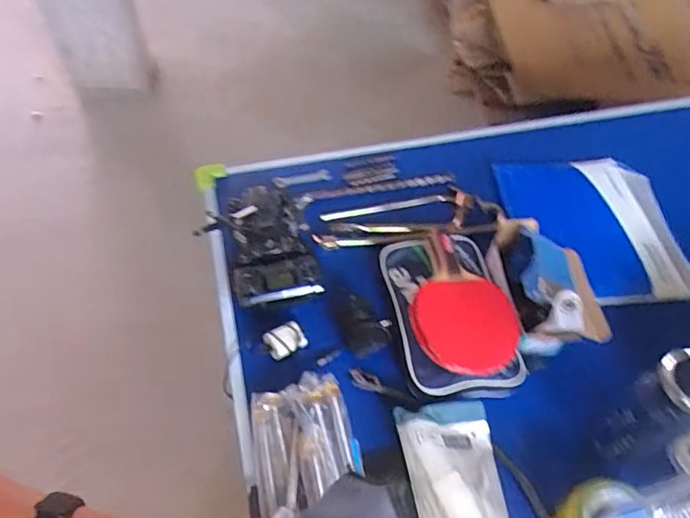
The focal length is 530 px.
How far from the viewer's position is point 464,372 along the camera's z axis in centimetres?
73.3

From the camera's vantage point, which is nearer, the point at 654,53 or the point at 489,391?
the point at 489,391

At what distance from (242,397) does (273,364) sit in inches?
2.52

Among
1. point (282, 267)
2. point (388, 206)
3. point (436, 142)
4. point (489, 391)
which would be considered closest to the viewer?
point (489, 391)

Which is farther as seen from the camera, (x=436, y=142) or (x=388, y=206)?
(x=436, y=142)

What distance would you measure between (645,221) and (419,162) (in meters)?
0.423

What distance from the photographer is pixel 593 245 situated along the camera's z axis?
3.216ft

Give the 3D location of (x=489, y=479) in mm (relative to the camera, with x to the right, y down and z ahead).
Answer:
(186, 282, 685)

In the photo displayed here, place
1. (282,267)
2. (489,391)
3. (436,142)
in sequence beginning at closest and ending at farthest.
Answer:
(489,391)
(282,267)
(436,142)

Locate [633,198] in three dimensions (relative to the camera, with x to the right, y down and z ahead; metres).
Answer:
(0.528, -0.110, 0.983)

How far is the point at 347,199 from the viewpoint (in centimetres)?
98.0

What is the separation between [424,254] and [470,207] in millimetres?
145

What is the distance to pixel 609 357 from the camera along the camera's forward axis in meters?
1.084

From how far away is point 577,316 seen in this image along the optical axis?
754 mm

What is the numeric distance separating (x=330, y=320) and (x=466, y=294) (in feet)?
0.684

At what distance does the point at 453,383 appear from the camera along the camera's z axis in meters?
0.735

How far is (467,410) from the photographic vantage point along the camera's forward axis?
729 mm

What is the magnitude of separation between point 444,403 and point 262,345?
0.901ft

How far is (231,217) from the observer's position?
903 millimetres

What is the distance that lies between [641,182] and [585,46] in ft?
3.806

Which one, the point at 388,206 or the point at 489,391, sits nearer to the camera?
the point at 489,391

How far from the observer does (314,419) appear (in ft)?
2.265

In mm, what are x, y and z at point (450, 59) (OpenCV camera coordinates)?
(426, -809, 2169)
